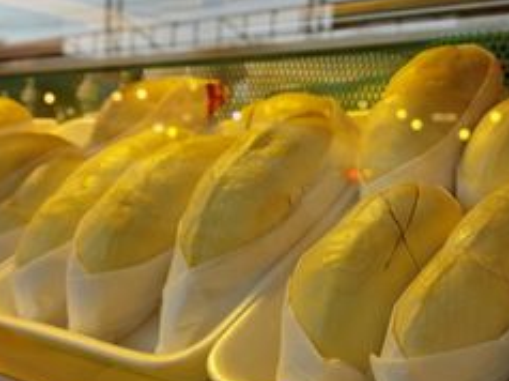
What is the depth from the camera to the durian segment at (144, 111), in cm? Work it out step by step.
Edges: (95, 118), (213, 95)
Actual span across the view ≈ 17.2 cm
Apparent span = √((213 − 95)² + (118 − 95)²) = 120 px
Focal length ≈ 820 px
Distance from the camera = focal length × actual span / apparent span = 820 × 17.2 / 120 = 117.5 cm
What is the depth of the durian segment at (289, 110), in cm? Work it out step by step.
Edges: (240, 119), (341, 105)
Actual span across the view ≈ 11.3 cm
Apparent span = √((341 − 240)² + (119 − 105)²) = 102 px
Distance from the camera = focal length × actual span / apparent span = 820 × 11.3 / 102 = 90.8 cm
